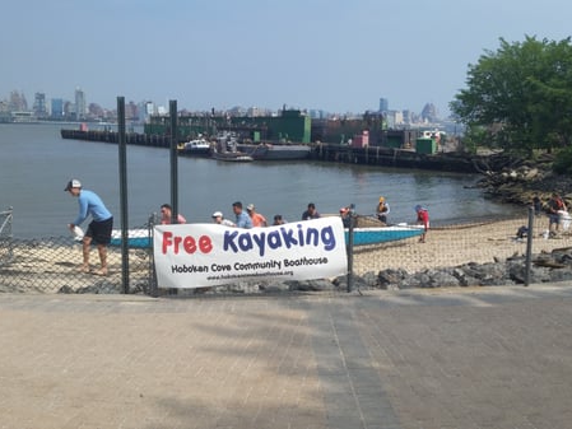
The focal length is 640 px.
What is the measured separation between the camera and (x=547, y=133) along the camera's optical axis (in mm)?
48225

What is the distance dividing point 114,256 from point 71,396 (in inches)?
413

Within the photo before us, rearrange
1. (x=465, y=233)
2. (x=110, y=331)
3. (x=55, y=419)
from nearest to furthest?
1. (x=55, y=419)
2. (x=110, y=331)
3. (x=465, y=233)

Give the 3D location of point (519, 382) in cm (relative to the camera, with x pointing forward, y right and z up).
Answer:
(561, 204, -147)

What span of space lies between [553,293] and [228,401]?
18.0 ft

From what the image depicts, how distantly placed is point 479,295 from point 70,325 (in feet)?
17.0

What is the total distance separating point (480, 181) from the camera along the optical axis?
2106 inches

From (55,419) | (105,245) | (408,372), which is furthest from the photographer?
(105,245)

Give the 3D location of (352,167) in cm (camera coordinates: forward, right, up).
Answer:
(7773, 802, 571)

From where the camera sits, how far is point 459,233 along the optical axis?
23.2 m

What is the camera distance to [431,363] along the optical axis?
6079 mm

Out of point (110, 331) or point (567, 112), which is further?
point (567, 112)

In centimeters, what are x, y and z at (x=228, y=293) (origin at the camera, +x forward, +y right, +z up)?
(874, -78, -107)

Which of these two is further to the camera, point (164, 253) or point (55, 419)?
point (164, 253)

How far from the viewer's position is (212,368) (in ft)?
19.3

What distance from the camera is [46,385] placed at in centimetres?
547

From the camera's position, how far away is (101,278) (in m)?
10.7

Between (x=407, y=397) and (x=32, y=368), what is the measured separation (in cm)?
335

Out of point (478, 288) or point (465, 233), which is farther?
point (465, 233)

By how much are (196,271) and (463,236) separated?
50.4 ft

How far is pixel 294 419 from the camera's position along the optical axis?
483cm

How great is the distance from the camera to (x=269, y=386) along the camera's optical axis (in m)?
5.47

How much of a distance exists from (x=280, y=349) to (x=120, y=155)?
3771mm
